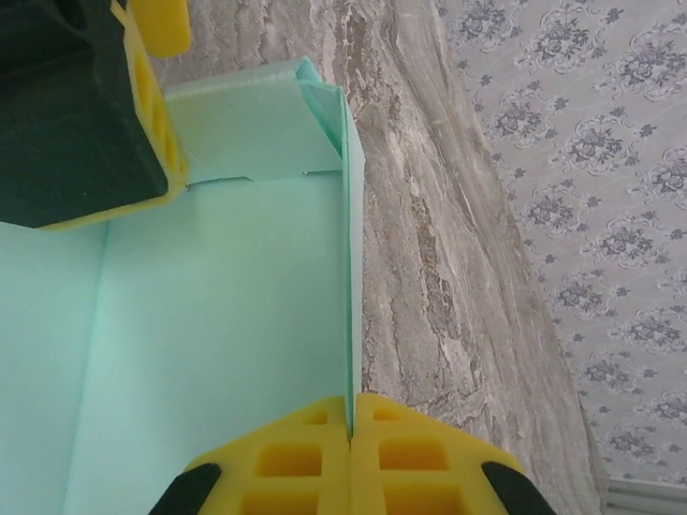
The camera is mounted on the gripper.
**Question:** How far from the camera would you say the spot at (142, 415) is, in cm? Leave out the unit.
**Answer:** 14.4

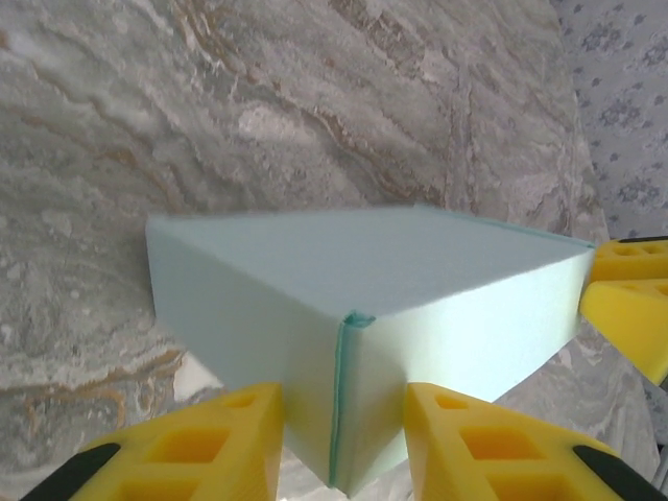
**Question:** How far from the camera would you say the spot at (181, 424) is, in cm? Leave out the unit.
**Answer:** 7.0

